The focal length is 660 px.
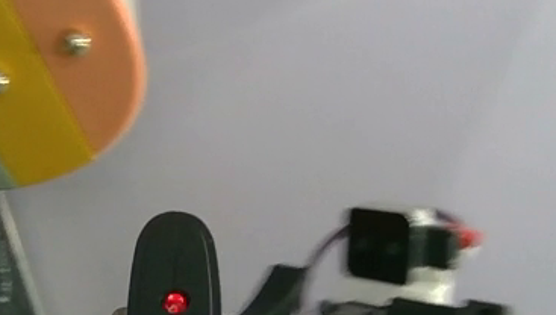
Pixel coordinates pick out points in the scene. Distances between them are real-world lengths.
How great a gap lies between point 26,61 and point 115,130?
3.86 inches

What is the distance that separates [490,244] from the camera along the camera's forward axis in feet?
2.604

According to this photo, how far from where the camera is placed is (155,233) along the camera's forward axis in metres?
0.108

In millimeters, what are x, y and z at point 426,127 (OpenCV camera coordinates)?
(168, -31, 800)

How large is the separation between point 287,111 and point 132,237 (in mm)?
248

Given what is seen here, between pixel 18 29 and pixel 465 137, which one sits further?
pixel 465 137

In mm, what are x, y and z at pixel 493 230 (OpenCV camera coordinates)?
(246, 87, 793)

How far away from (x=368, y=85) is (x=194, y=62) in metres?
0.210

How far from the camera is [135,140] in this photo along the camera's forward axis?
820mm

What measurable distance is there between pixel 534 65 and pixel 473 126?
9.0cm

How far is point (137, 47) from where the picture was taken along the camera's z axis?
0.548 metres

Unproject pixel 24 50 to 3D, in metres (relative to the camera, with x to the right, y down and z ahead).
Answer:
(-0.204, -0.086, 0.519)

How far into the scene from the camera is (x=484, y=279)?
79.3 centimetres

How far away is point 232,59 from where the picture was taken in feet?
2.678

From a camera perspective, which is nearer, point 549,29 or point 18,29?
point 18,29

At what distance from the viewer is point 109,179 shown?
0.821 m

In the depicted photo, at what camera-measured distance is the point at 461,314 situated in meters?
0.310

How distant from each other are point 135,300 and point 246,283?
2.369ft

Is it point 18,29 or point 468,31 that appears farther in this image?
point 468,31

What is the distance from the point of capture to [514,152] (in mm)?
793

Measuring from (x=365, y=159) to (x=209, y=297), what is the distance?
71.3 centimetres
